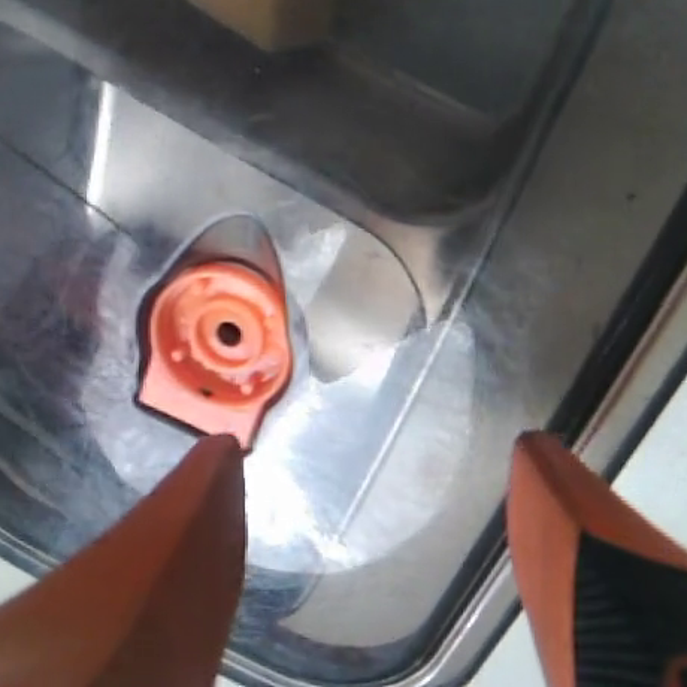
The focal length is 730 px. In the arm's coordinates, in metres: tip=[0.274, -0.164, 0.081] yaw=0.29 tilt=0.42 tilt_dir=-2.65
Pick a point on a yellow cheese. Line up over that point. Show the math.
Yellow cheese: pixel (278, 8)
Where the gripper would land: (512, 280)
Error right in the picture ~ -0.064 m
Error up in the picture ~ 0.066 m
Picture right, in the arm's axes = (cos(yaw), sin(yaw)) = (cos(0.29), sin(0.29)) = (0.958, 0.286)
Picture up, in the arm's axes = (-sin(yaw), cos(yaw)) = (-0.286, 0.958)
Move = error right * picture right + error up * picture up = -0.064 * (0.958, 0.286) + 0.066 * (-0.286, 0.958) = (-0.080, 0.045) m
Goal = tip + move = (0.274, -0.164) + (-0.080, 0.045) = (0.194, -0.119) m
Distance to move = sqrt((-0.080)**2 + 0.045**2) = 0.092 m
Already lined up (within 0.02 m)? 0.092 >= 0.02, so no
